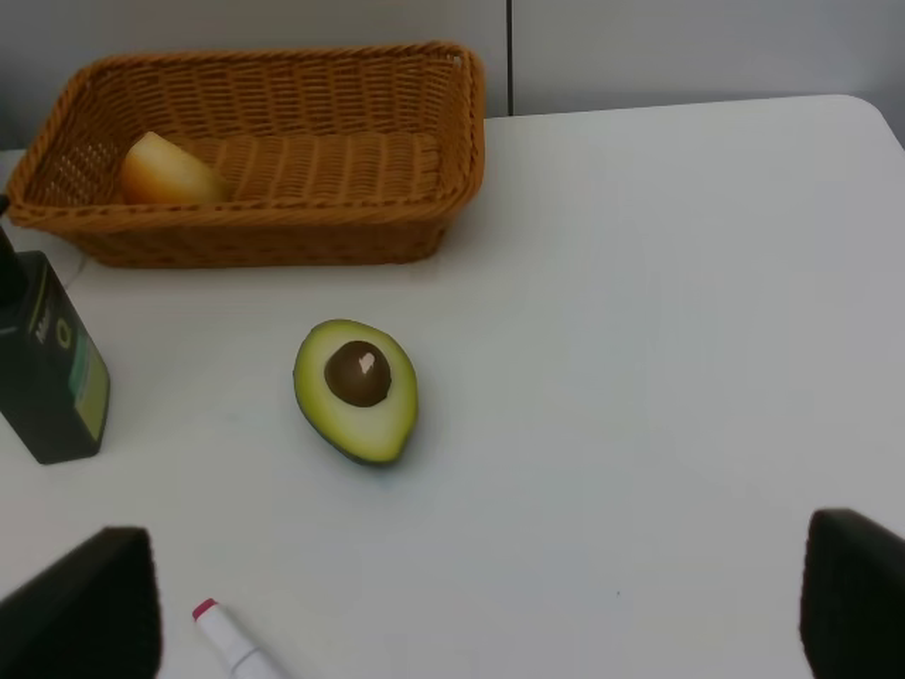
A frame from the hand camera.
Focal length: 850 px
Q1. How much approach distance remains between the fingertips and the halved avocado?
A1. Approximately 29.9 centimetres

Q2. to reach the halved avocado do the jaws go right? Write 1 for yes and 0 for no.
A2. 0

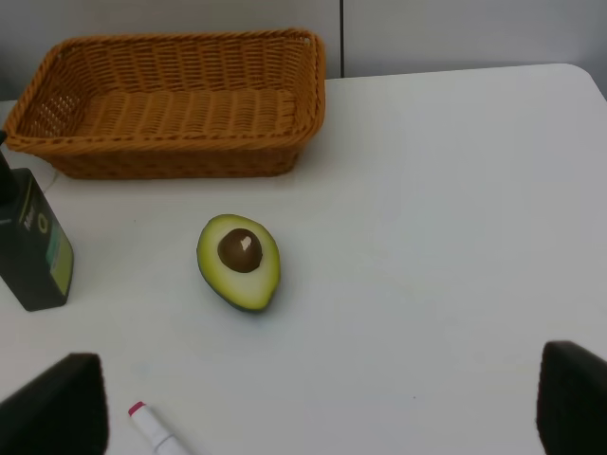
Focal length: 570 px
Q3. How much approach distance remains between the fingertips and the light basket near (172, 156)?
A3. Approximately 41.9 centimetres

Q4. to reach the light basket do the jaws go right? Write 1 for yes and 0 for no.
A4. 0

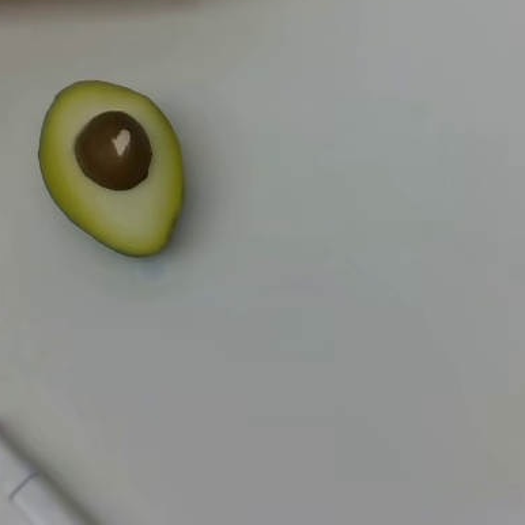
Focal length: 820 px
Q5. How much approach distance remains between the fingertips and the halved avocado?
A5. Approximately 25.3 centimetres

Q6. to reach the halved avocado do the jaws go right? Write 1 for yes and 0 for no.
A6. 0

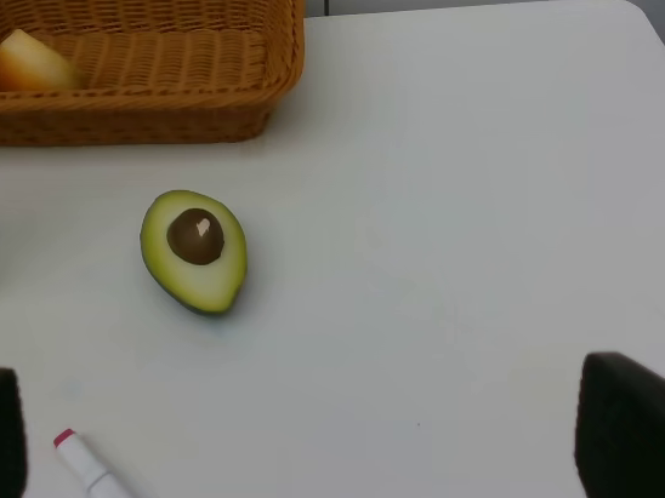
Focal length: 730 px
Q7. How much approach distance remains between the fingertips and the halved avocado?
A7. Approximately 29.9 centimetres

Q8. to reach the halved avocado do the jaws go right? Write 1 for yes and 0 for no.
A8. 0

